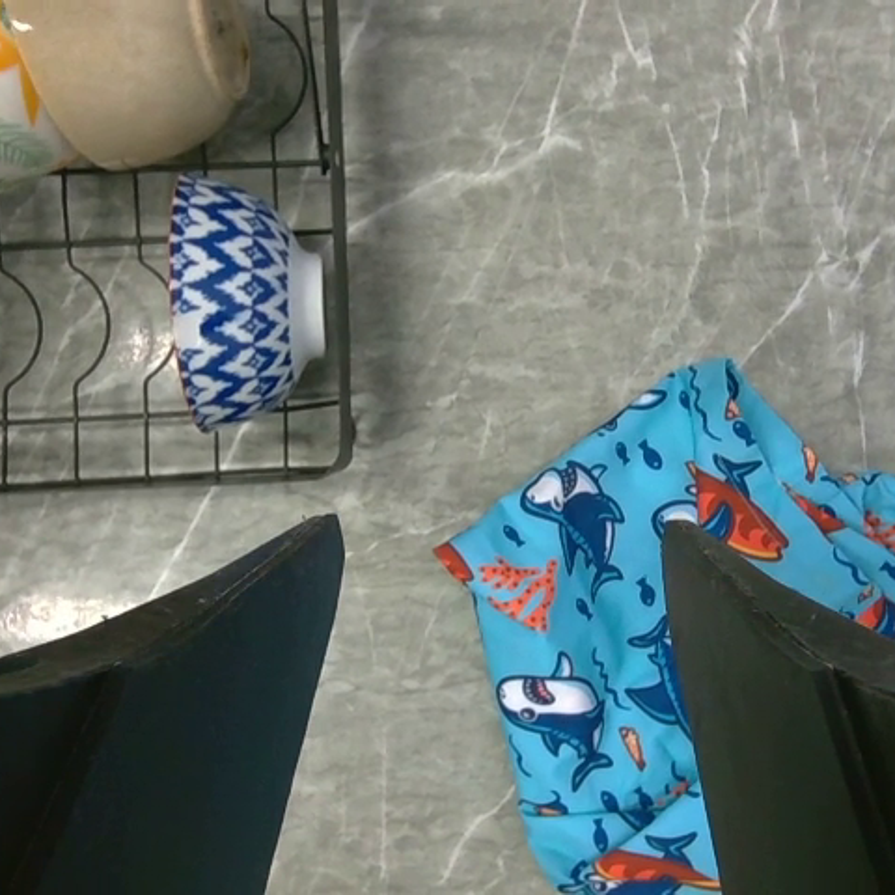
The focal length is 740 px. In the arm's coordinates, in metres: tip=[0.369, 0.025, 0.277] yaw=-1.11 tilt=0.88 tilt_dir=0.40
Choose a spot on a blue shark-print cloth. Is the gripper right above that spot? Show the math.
Blue shark-print cloth: pixel (560, 567)
Going straight down, the gripper lands at: (485, 475)
Gap right in the image ~ 0.038 m
Gap up in the image ~ -0.046 m
Image right, in the arm's axes = (cos(yaw), sin(yaw)) = (cos(-1.11), sin(-1.11)) = (0.445, -0.896)
Image up, in the arm's axes = (-sin(yaw), cos(yaw)) = (0.896, 0.445)
Move = gap right * image right + gap up * image up = 0.038 * (0.445, -0.896) + (-0.046) * (0.896, 0.445) = (-0.024, -0.055) m
New position = tip + move = (0.369, 0.025) + (-0.024, -0.055) = (0.345, -0.030) m
Distance to move = sqrt((-0.024)**2 + (-0.055)**2) = 0.060 m
Lined up (within 0.02 m)? 0.060 >= 0.02, so no
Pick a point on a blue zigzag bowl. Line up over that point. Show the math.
Blue zigzag bowl: pixel (245, 288)
Going straight down, the gripper lands at: (485, 475)
Gap right in the image ~ -0.098 m
Gap up in the image ~ 0.082 m
Image right, in the arm's axes = (cos(yaw), sin(yaw)) = (cos(-1.11), sin(-1.11)) = (0.445, -0.896)
Image up, in the arm's axes = (-sin(yaw), cos(yaw)) = (0.896, 0.445)
Move = gap right * image right + gap up * image up = -0.098 * (0.445, -0.896) + 0.082 * (0.896, 0.445) = (0.030, 0.124) m
New position = tip + move = (0.369, 0.025) + (0.030, 0.124) = (0.399, 0.149) m
Distance to move = sqrt(0.030**2 + 0.124**2) = 0.128 m
Lined up already (within 0.02 m)? 0.128 >= 0.02, so no
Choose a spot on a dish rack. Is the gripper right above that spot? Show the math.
Dish rack: pixel (47, 386)
Going straight down, the gripper lands at: (485, 475)
Gap right in the image ~ -0.235 m
Gap up in the image ~ 0.050 m
Image right, in the arm's axes = (cos(yaw), sin(yaw)) = (cos(-1.11), sin(-1.11)) = (0.445, -0.896)
Image up, in the arm's axes = (-sin(yaw), cos(yaw)) = (0.896, 0.445)
Move = gap right * image right + gap up * image up = -0.235 * (0.445, -0.896) + 0.050 * (0.896, 0.445) = (-0.060, 0.233) m
New position = tip + move = (0.369, 0.025) + (-0.060, 0.233) = (0.309, 0.258) m
Distance to move = sqrt((-0.060)**2 + 0.233**2) = 0.241 m
Lined up (within 0.02 m)? 0.241 >= 0.02, so no
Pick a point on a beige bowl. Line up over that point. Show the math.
Beige bowl: pixel (138, 79)
Going straight down, the gripper lands at: (485, 475)
Gap right in the image ~ -0.146 m
Gap up in the image ~ 0.173 m
Image right, in the arm's axes = (cos(yaw), sin(yaw)) = (cos(-1.11), sin(-1.11)) = (0.445, -0.896)
Image up, in the arm's axes = (-sin(yaw), cos(yaw)) = (0.896, 0.445)
Move = gap right * image right + gap up * image up = -0.146 * (0.445, -0.896) + 0.173 * (0.896, 0.445) = (0.090, 0.208) m
New position = tip + move = (0.369, 0.025) + (0.090, 0.208) = (0.459, 0.233) m
Distance to move = sqrt(0.090**2 + 0.208**2) = 0.227 m
Lined up already (within 0.02 m)? 0.227 >= 0.02, so no
